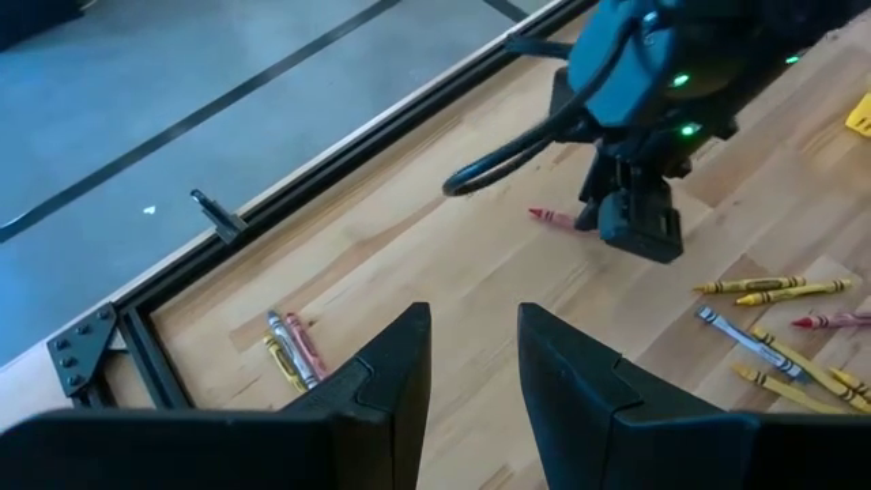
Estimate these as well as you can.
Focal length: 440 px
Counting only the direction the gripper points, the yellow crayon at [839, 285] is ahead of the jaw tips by 235 mm.
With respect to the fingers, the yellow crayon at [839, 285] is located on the right.
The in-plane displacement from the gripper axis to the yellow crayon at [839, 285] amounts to 322 mm right and 97 mm down.
